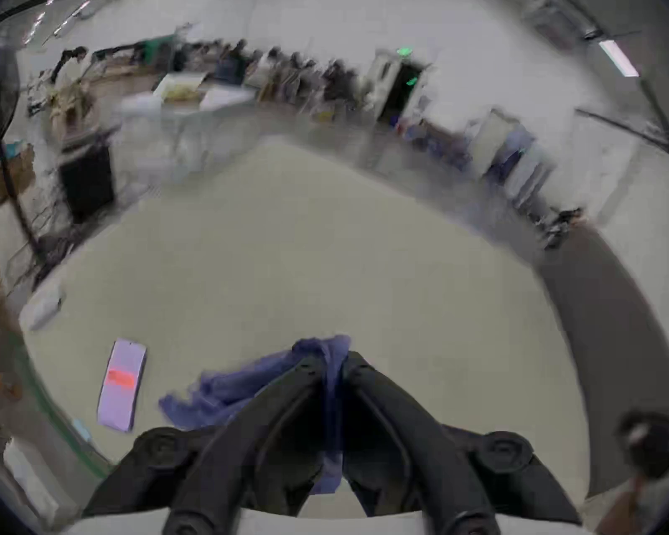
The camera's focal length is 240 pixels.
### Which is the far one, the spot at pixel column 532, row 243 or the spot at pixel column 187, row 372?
spot at pixel column 532, row 243

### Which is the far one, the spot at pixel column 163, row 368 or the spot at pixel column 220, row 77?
spot at pixel column 220, row 77

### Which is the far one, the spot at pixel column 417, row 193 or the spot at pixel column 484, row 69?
spot at pixel column 484, row 69

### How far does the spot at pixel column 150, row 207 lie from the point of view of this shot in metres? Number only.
0.59

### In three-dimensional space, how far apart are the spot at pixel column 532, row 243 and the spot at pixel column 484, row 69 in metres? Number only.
4.87

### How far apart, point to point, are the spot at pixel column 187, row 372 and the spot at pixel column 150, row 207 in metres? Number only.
0.54

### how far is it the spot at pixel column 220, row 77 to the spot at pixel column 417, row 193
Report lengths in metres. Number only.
5.15

